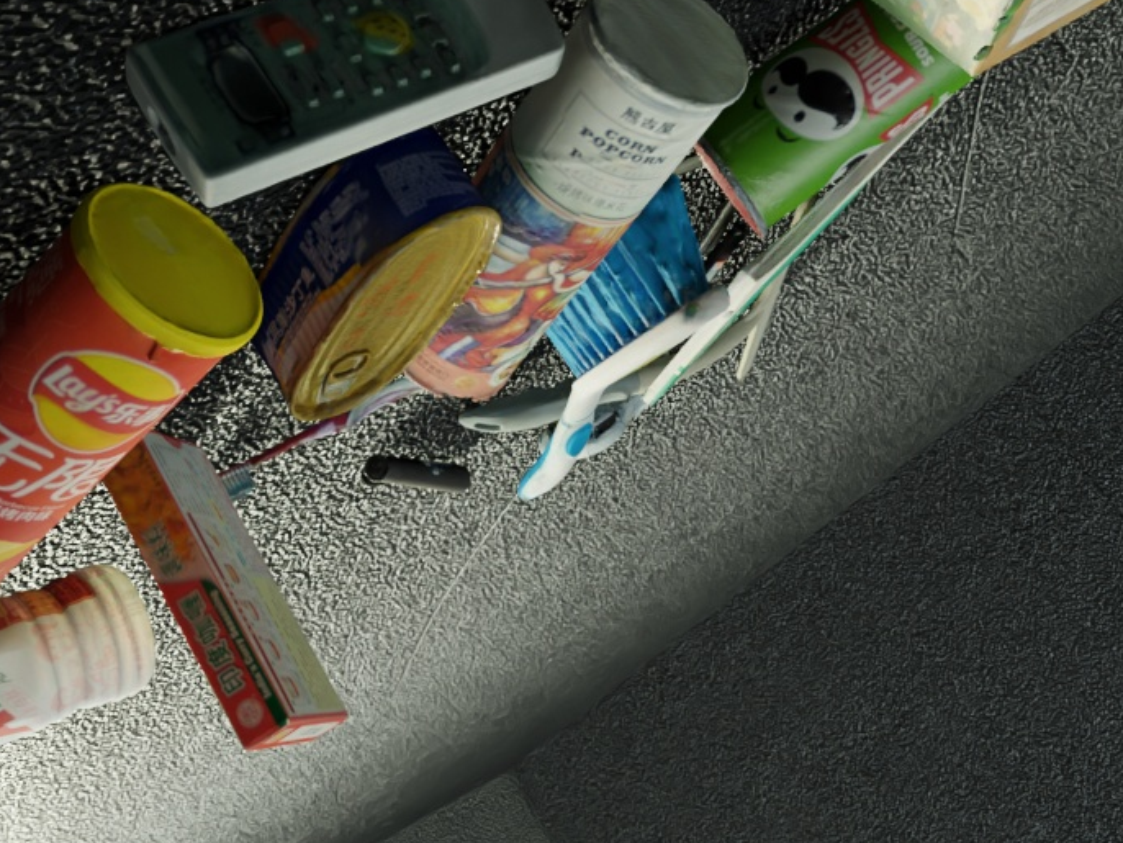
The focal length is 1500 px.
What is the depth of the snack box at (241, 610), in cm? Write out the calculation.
Opposite edges: (143, 438), (306, 742)
Real size parallel to the image plane ~ 15.9 cm
Apparent size = sqrt((306 - 143)**2 + (742 - 438)**2) = 345 px
Depth = focal length * real size / apparent size = 1500 * 15.9 / 345 = 69.1 cm
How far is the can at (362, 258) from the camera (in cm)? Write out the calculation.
Opposite edges: (455, 155), (278, 386)
Real size parallel to the image plane ~ 12.3 cm
Apparent size = sqrt((455 - 278)**2 + (386 - 155)**2) = 291 px
Depth = focal length * real size / apparent size = 1500 * 12.3 / 291 = 63.4 cm
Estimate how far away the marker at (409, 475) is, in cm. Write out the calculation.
Opposite edges: (362, 467), (471, 479)
Real size parallel to the image plane ~ 7.1 cm
Apparent size = sqrt((471 - 362)**2 + (479 - 467)**2) = 110 px
Depth = focal length * real size / apparent size = 1500 * 7.1 / 110 = 96.8 cm
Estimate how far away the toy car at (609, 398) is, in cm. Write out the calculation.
Opposite edges: (539, 454), (665, 353)
Real size parallel to the image plane ~ 11.8 cm
Apparent size = sqrt((665 - 539)**2 + (454 - 353)**2) = 161 px
Depth = focal length * real size / apparent size = 1500 * 11.8 / 161 = 109.9 cm
